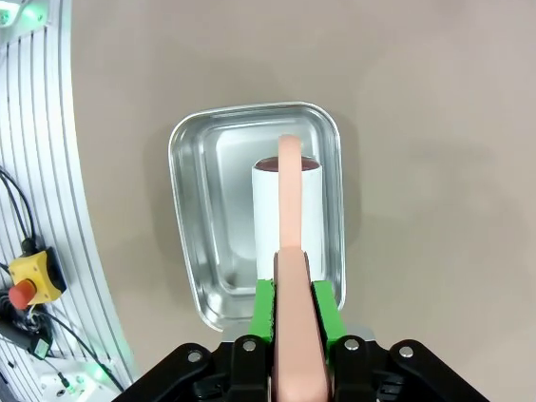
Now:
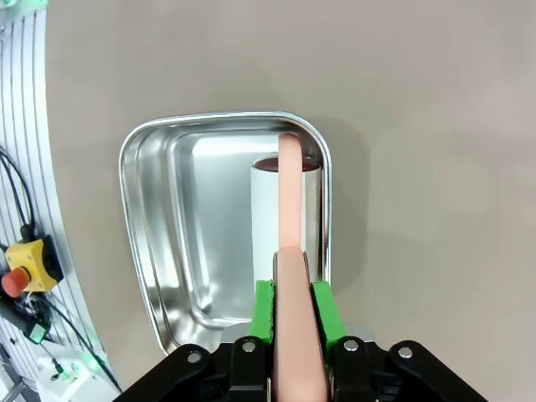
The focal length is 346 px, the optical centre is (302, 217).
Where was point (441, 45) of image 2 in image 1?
[405, 50]
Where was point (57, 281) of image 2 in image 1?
[61, 292]
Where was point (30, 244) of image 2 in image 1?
[34, 256]
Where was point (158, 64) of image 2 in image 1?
[184, 72]
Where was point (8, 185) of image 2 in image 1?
[6, 203]
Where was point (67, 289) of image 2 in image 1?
[69, 300]
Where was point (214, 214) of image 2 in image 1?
[236, 193]
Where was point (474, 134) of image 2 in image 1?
[435, 115]
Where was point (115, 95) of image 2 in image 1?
[145, 99]
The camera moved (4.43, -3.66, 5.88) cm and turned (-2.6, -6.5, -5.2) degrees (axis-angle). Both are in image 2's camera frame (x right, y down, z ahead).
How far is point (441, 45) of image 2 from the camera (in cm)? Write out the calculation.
In image 1: (405, 50)
Lens distortion: too large to triangulate
Depth ≈ 20.1 cm
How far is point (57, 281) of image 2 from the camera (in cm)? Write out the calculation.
In image 1: (61, 292)
Lens distortion: too large to triangulate
Depth ≈ 45.6 cm
